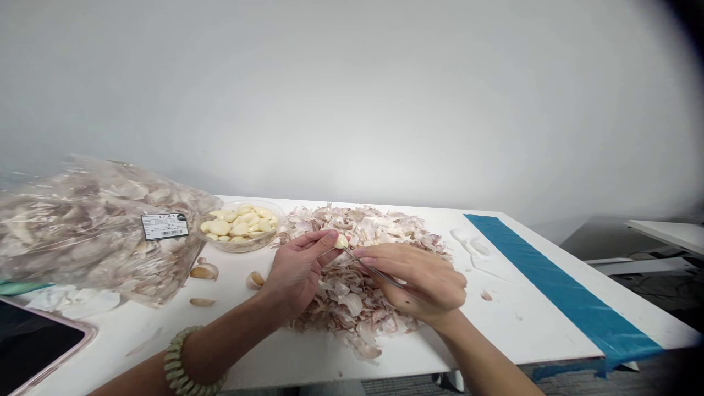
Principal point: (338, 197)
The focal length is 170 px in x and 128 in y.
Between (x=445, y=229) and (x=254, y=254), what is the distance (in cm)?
44.9

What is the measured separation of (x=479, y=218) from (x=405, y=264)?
1.784 feet

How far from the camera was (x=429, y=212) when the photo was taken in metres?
0.521

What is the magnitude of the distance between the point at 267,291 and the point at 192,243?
0.613 ft

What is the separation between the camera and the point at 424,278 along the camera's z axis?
12.8 centimetres

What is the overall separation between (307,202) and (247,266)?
0.234 metres

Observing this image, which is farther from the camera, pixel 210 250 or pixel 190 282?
pixel 210 250

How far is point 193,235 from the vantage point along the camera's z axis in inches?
10.26

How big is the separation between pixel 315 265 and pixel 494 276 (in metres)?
0.359

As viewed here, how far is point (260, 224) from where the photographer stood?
0.915 feet

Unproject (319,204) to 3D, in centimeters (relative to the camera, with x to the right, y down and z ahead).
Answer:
(-5.2, 2.4, 47.1)

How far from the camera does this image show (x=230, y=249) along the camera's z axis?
0.287 meters

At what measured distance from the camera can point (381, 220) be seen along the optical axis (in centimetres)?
32.5

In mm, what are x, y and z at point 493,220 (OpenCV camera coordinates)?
(477, 92, 532)

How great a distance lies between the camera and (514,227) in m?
0.513

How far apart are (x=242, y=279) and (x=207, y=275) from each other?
0.162ft

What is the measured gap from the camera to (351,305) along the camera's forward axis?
0.691 feet

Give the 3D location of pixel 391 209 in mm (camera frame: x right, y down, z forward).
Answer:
(154, 47, 499)

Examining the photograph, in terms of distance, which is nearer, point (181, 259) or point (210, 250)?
point (181, 259)

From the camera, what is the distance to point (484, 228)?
0.485m
